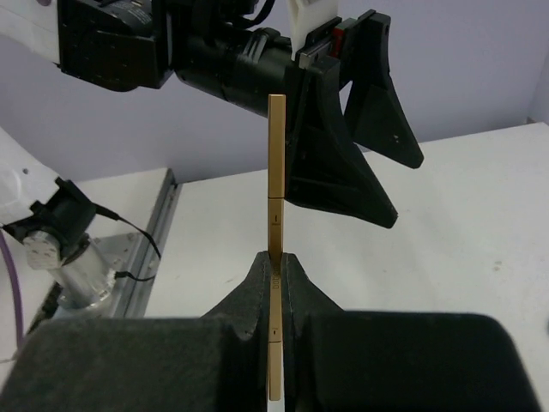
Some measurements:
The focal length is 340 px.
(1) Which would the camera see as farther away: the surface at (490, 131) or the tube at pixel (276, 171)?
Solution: The surface at (490, 131) is more distant.
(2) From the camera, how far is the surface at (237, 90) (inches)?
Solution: Estimated at 10 in.
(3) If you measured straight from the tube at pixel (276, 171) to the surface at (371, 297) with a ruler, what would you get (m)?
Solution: My estimate is 0.32 m.
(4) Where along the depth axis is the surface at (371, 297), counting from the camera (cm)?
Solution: About 41 cm.
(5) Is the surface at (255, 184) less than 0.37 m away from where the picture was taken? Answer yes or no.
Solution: no
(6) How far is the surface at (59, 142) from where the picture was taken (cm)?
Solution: Looks like 67 cm.
